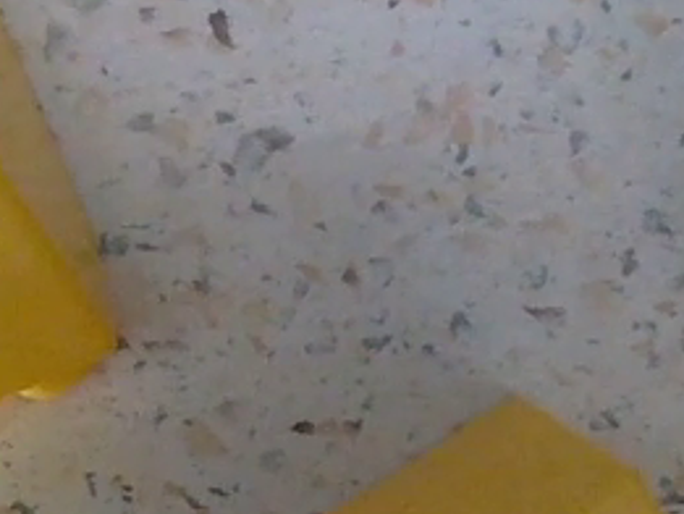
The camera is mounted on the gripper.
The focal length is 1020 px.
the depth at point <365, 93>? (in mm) That's 105 millimetres.
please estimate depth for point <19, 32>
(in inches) About 4.1 inches from the camera.
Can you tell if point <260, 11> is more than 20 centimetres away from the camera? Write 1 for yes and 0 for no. 0
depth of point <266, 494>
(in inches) Somewhere near 4.1 inches.
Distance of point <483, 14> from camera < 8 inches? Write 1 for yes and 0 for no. 1
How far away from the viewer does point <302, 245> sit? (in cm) Somewhere near 10.5 centimetres.
